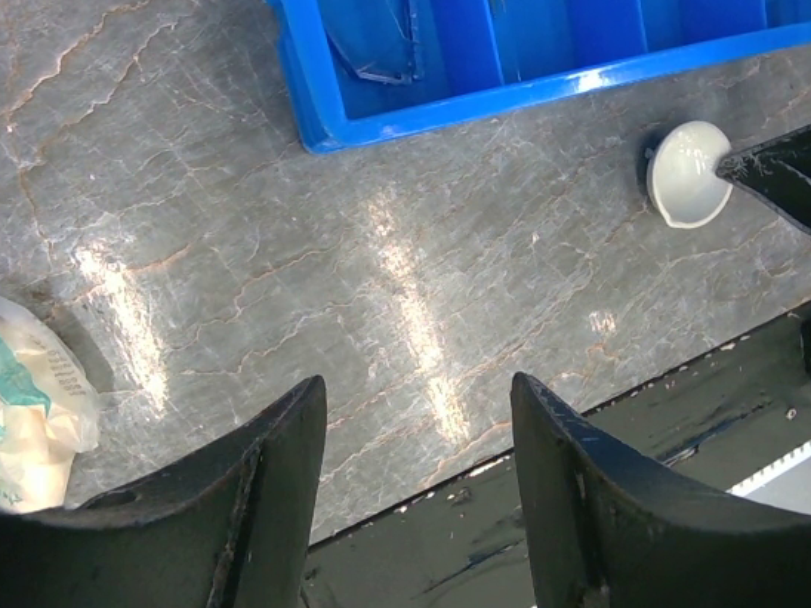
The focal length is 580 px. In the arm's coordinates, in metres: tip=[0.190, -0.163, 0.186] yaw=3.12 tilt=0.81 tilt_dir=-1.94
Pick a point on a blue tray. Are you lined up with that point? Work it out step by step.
Blue tray: pixel (397, 48)
Where the gripper would land if it went straight down: (311, 309)
Offset right in the picture ≈ 0.047 m
Offset up in the picture ≈ 0.138 m
Picture right, in the arm's axes = (cos(yaw), sin(yaw)) = (cos(3.12), sin(3.12)) = (-1.000, 0.022)
Picture up, in the arm's axes = (-sin(yaw), cos(yaw)) = (-0.022, -1.000)
Move = offset right × picture right + offset up × picture up = 0.047 × (-1.000, 0.022) + 0.138 × (-0.022, -1.000) = (-0.050, -0.137) m
Target = tip + move = (0.190, -0.163) + (-0.050, -0.137) = (0.140, -0.300) m
Distance to move = √((-0.050)² + (-0.137)²) = 0.146 m
Lined up (within 0.02 m)? 0.146 ≥ 0.02, so no
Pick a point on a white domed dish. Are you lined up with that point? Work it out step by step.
White domed dish: pixel (687, 191)
Where the gripper would land if it went straight down: (311, 309)
Offset right in the picture ≈ 0.238 m
Offset up in the picture ≈ 0.068 m
Picture right, in the arm's axes = (cos(yaw), sin(yaw)) = (cos(3.12), sin(3.12)) = (-1.000, 0.022)
Picture up, in the arm's axes = (-sin(yaw), cos(yaw)) = (-0.022, -1.000)
Move = offset right × picture right + offset up × picture up = 0.238 × (-1.000, 0.022) + 0.068 × (-0.022, -1.000) = (-0.239, -0.063) m
Target = tip + move = (0.190, -0.163) + (-0.239, -0.063) = (-0.049, -0.226) m
Distance to move = √((-0.239)² + (-0.063)²) = 0.247 m
Lined up (within 0.02 m)? 0.247 ≥ 0.02, so no
